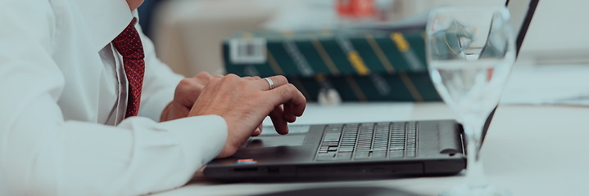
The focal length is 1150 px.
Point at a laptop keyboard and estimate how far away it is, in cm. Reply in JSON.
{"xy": [369, 141], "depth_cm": 131.5}
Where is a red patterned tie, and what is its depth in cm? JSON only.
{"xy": [132, 64], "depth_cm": 150.0}
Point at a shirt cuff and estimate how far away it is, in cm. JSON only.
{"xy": [199, 137], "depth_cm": 124.4}
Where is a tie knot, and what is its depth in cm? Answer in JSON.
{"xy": [129, 42], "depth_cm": 150.0}
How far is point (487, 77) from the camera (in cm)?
108.6
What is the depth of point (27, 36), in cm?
121.4
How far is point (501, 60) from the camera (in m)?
1.08
